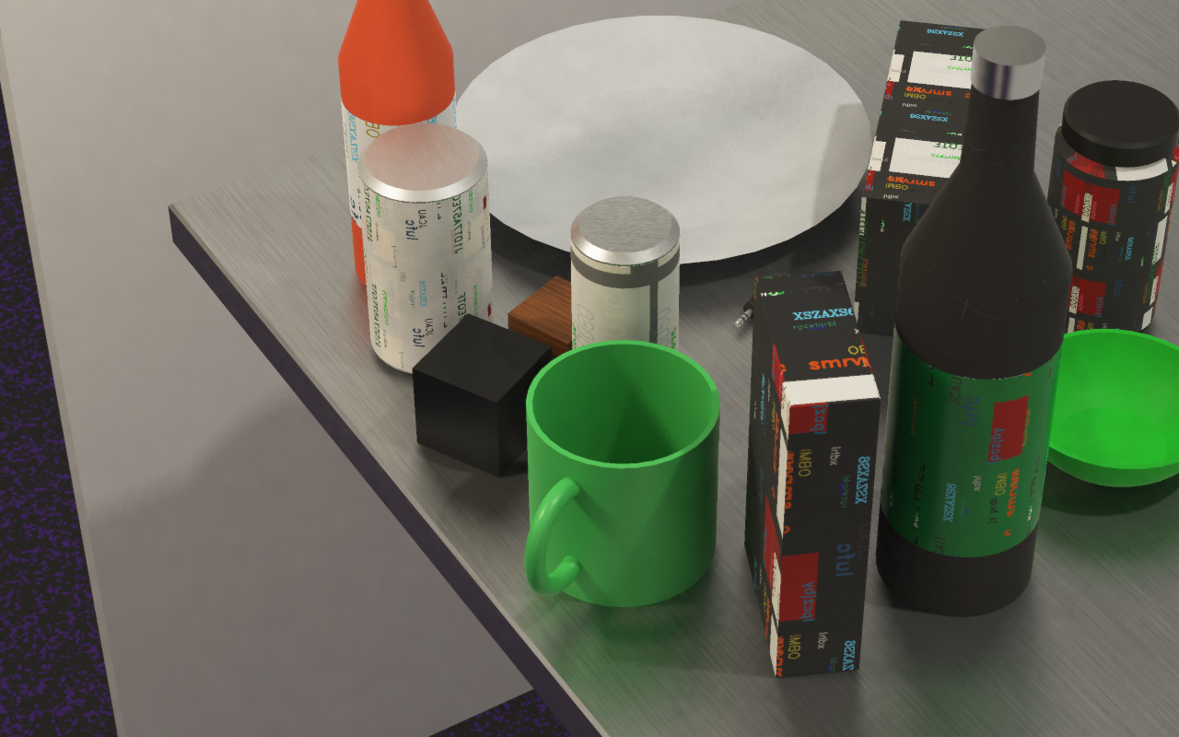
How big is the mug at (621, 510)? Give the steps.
Actual span ≈ 12.8 cm
Edge pixels: (621, 606), (623, 340)
Span in the image = √((623 − 621)² + (606 − 340)²) = 266 px
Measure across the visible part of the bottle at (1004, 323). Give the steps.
Actual span ≈ 7.4 cm
Edge pixels: (896, 309), (1063, 332)
Span in the image = √((1063 − 896)² + (332 − 309)²) = 169 px
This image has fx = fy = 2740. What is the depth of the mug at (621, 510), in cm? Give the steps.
Distance from the camera = focal length × actual span ÷ span in the image = 2740 × 12.8 ÷ 266 = 131.8 cm
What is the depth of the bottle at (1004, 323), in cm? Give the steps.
Distance from the camera = focal length × actual span ÷ span in the image = 2740 × 7.4 ÷ 169 = 120.0 cm
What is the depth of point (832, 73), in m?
1.619
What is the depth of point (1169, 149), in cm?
138.9
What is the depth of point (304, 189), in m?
1.572
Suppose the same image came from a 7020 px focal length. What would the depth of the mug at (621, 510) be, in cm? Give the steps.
Distance from the camera = focal length × actual span ÷ span in the image = 7020 × 12.8 ÷ 266 = 337.8 cm
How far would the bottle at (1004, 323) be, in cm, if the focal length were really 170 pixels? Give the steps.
Distance from the camera = focal length × actual span ÷ span in the image = 170 × 7.4 ÷ 169 = 7.4 cm
